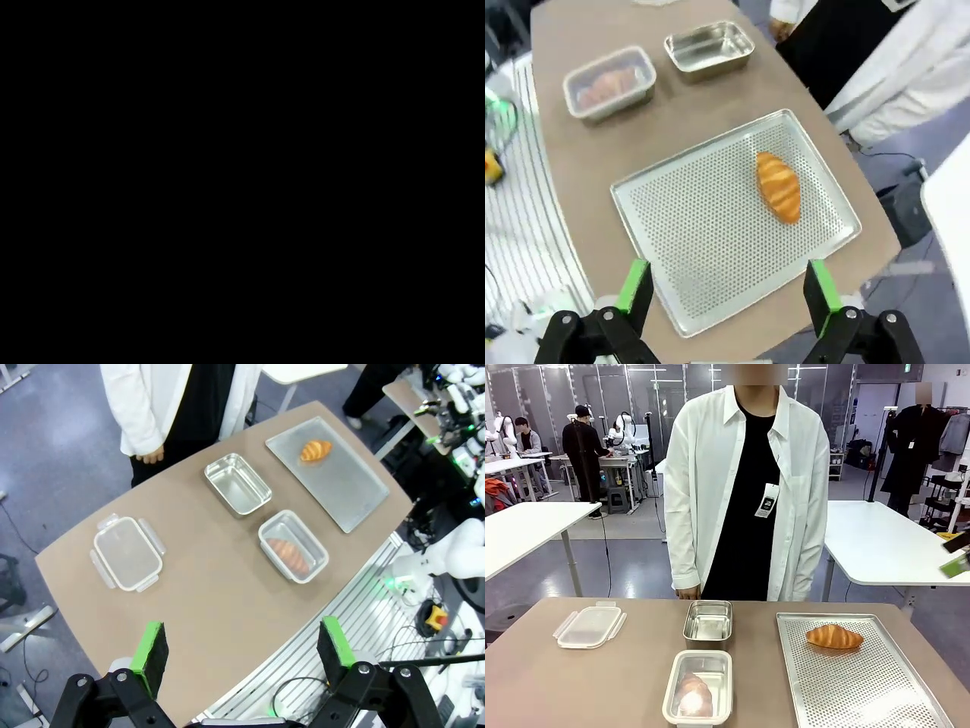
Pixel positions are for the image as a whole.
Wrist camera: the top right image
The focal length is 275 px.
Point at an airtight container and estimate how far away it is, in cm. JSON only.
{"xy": [610, 107], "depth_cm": 48.9}
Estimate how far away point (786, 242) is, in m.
0.499
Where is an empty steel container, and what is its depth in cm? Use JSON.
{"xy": [710, 47], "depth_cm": 61.6}
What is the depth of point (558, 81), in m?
0.549
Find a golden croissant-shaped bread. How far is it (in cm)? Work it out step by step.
Position in the image: (778, 186)
Edges: (777, 156), (777, 218)
Size in pixels = 218 − 156 = 62 px
Actual size ≈ 11.7 cm
Depth = focal length × actual size / size in pixels = 275 × 11.7 / 62 = 51.9 cm
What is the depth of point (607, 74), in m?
0.528
